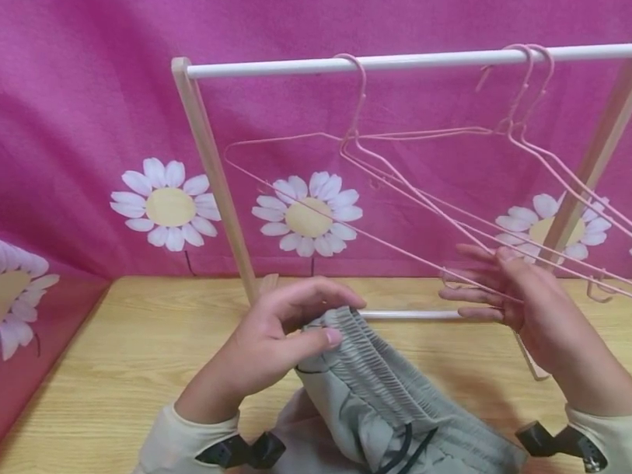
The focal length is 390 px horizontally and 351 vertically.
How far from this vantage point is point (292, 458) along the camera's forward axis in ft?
1.510

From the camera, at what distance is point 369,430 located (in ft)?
1.268

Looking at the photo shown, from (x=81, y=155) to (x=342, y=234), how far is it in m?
0.418

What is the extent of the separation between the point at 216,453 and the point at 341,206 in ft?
1.406

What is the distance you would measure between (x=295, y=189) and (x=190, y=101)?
267 mm

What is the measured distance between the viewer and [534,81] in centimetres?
36.0

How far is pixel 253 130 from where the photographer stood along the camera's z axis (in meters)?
0.539

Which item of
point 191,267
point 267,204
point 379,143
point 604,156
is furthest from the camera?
point 191,267

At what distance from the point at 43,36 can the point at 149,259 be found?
41.0 cm

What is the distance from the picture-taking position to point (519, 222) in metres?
0.623

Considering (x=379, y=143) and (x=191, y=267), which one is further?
(x=191, y=267)

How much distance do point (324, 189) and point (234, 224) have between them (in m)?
0.184

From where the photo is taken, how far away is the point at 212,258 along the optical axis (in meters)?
0.724

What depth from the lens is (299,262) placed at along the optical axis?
0.726m

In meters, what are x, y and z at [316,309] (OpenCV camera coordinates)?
(0.000, 0.078, 0.377)

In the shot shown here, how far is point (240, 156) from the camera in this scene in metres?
0.580

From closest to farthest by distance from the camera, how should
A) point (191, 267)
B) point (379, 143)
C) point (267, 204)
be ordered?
1. point (379, 143)
2. point (267, 204)
3. point (191, 267)

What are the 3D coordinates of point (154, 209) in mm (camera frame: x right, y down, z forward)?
(-261, -50, 626)

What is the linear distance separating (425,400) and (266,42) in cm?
50.8

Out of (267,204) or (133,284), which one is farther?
(133,284)

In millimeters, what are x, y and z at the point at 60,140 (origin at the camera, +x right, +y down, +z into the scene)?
(-343, -144, 518)

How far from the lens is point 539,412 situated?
514 mm

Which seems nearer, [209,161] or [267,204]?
[209,161]
